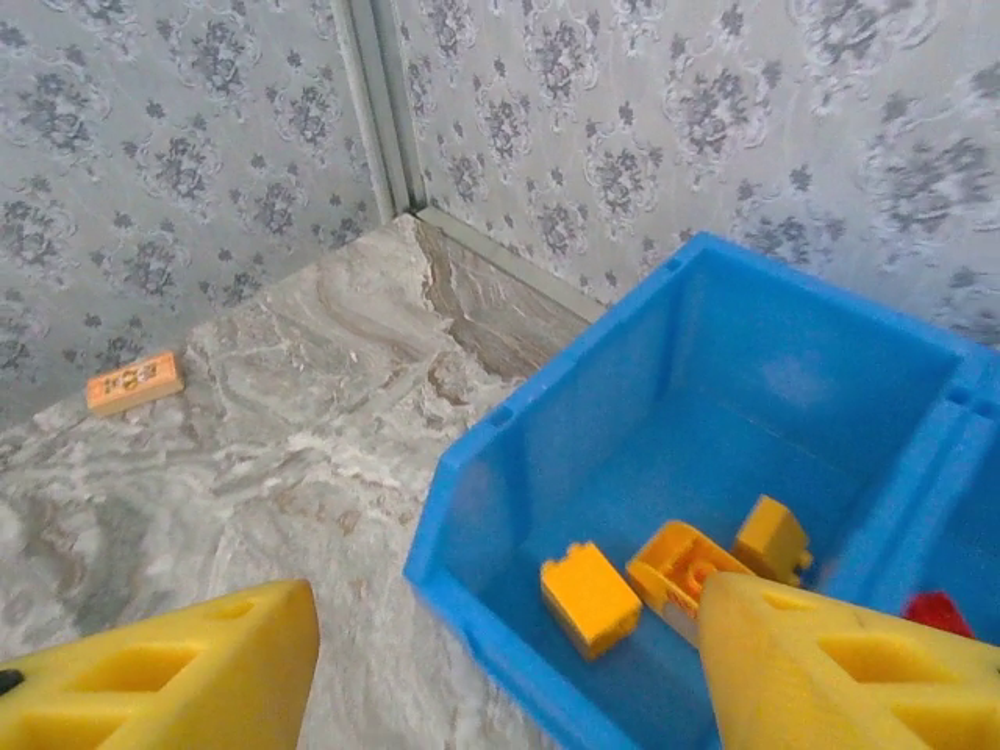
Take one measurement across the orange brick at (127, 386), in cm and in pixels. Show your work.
Real span ~ 6.5 cm
Endpoints: (86, 400), (179, 369)
Apparent span = sqrt((179 - 86)**2 + (400 - 369)**2) = 98 px
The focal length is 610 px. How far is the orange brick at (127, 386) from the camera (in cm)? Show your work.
Distance = focal length * real span / apparent span = 610 * 6.5 / 98 = 40.5 cm
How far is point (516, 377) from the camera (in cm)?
43.2
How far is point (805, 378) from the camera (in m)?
0.338
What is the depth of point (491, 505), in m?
0.292
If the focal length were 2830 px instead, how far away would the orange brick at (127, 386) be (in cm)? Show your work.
Distance = focal length * real span / apparent span = 2830 * 6.5 / 98 = 187.7 cm
